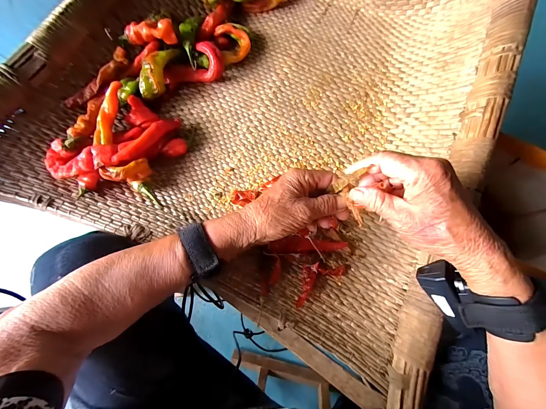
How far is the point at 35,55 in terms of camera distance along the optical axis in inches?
12.54

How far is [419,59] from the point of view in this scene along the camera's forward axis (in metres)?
0.417

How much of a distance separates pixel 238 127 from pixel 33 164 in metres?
0.284

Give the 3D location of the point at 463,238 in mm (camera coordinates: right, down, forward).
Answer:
(146, 26, 189)

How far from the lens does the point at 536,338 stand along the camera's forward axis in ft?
0.609

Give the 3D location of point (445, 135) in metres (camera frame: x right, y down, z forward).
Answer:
(0.238, -0.095, 0.340)

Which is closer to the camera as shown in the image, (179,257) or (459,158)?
(179,257)

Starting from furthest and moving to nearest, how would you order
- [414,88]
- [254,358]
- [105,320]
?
1. [254,358]
2. [414,88]
3. [105,320]

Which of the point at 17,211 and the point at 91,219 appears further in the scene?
the point at 17,211

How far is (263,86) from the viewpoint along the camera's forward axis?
414 millimetres

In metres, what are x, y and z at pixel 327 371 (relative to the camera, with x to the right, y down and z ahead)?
(0.064, 0.195, 0.288)

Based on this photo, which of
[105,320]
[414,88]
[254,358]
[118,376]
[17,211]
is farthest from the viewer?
[254,358]

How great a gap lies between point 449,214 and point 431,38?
1.269 feet

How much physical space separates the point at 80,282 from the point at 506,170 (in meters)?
0.777

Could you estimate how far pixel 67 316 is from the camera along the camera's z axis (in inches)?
7.61

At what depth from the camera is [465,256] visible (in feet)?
0.628

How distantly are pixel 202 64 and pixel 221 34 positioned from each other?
0.070 m

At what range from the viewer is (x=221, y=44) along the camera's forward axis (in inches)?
16.91

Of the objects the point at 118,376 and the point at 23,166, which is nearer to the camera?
the point at 118,376

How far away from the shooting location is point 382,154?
22.2 cm

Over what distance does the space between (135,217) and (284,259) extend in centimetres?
20.9

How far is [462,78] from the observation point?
1.150ft

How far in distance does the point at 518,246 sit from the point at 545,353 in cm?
53.2
